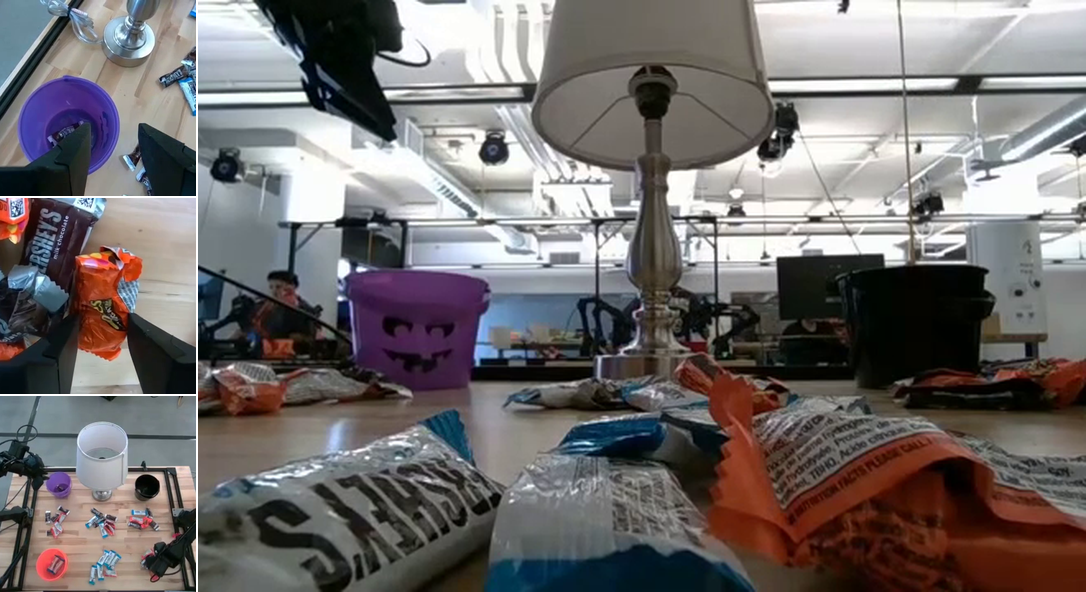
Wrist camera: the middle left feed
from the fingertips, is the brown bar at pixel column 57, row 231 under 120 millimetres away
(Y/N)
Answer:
Y
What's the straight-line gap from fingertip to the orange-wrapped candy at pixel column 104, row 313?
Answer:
17 millimetres, roughly.
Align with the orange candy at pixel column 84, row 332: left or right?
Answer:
Left, judging by the image.
